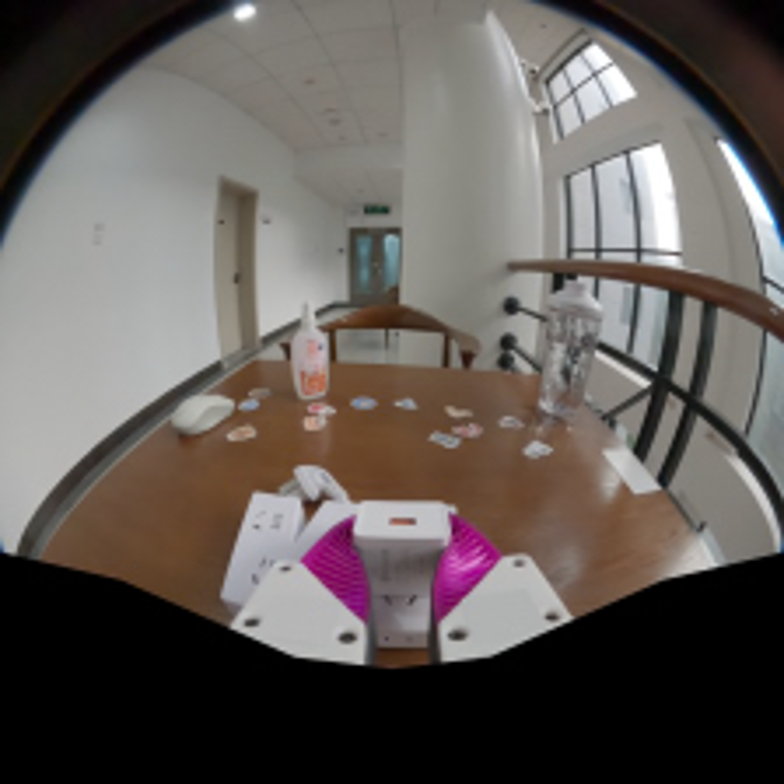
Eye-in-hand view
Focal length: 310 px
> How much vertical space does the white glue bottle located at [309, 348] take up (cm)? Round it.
12
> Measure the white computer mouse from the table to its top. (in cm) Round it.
3
